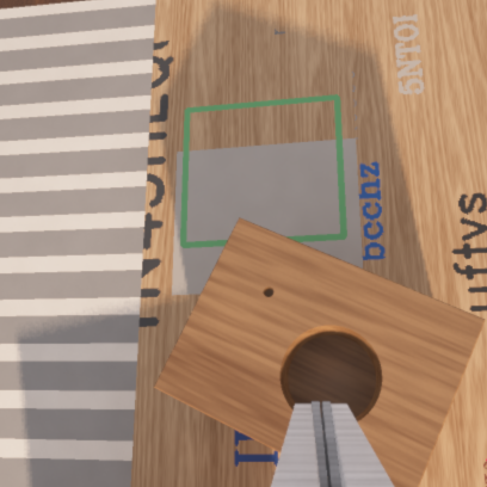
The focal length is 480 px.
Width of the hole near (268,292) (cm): 0.4
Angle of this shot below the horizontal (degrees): 69
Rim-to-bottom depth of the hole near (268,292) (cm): 0.5
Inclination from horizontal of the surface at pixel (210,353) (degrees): 0
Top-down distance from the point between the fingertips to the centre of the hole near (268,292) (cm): 5.0
